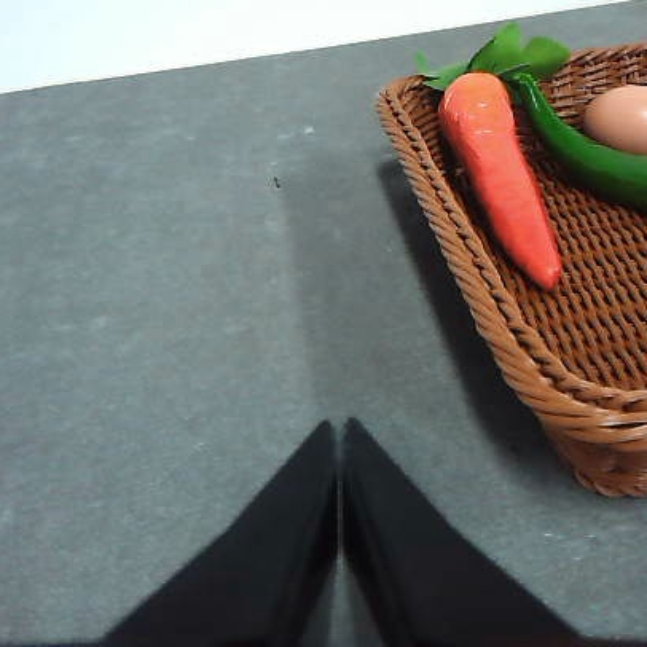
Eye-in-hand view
With x increasing rightward in the image, would sorting the list [the carrot, the tan egg near (638, 120)] by ascending x leave it unchanged? -> Yes
To pass between the tan egg near (638, 120) and the carrot without going around either, which side of the tan egg near (638, 120) should the fingers skim past, right or left? -> Left
